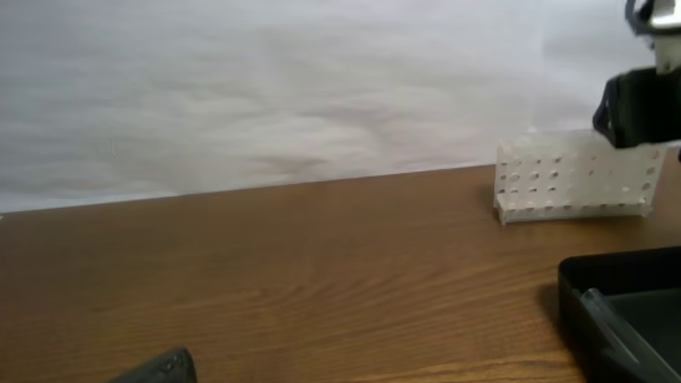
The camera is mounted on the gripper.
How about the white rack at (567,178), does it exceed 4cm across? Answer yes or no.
Yes
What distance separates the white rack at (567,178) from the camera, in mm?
464mm
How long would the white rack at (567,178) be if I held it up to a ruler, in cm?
18.7cm
